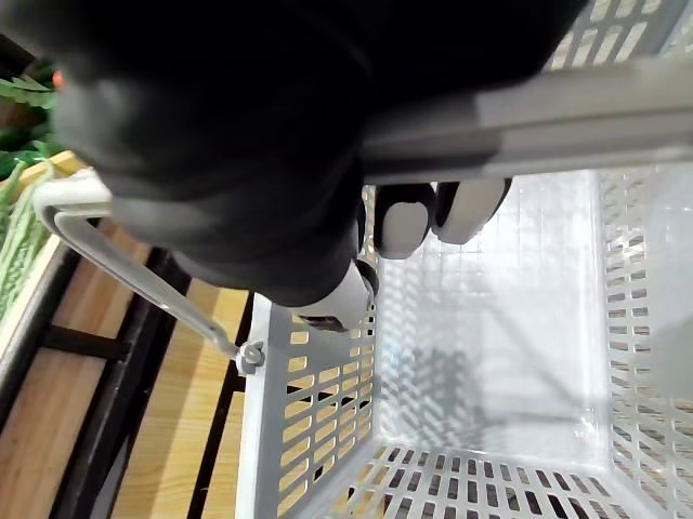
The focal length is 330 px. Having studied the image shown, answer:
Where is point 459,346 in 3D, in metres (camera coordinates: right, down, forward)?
(0.118, 0.072, 0.315)

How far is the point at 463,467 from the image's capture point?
0.898 ft

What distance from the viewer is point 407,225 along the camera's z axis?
90mm

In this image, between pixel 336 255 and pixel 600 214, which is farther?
pixel 600 214

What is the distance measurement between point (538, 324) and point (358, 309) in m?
0.267

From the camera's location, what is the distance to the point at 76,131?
43 mm

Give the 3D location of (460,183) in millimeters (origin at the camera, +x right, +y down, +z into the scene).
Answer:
(30, -22, 81)

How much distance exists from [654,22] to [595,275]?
0.187 meters

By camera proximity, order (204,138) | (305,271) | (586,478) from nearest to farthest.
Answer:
1. (204,138)
2. (305,271)
3. (586,478)

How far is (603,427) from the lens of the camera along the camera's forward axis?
26.9 centimetres

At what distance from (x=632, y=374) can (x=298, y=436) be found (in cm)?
25.4

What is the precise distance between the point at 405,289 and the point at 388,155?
29.5 cm

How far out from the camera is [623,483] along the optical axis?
0.788 feet

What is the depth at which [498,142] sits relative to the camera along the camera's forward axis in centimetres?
5.5

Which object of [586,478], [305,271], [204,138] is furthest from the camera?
[586,478]

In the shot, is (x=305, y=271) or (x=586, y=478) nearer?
(x=305, y=271)

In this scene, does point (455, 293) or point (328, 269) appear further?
point (455, 293)

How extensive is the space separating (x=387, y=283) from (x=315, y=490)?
0.200 metres

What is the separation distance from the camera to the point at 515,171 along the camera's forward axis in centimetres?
6.0

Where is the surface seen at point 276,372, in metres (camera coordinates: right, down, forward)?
(-0.036, 0.059, 0.191)

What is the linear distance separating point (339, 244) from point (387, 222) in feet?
0.089

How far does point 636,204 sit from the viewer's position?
242 mm

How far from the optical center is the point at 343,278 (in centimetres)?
8.2
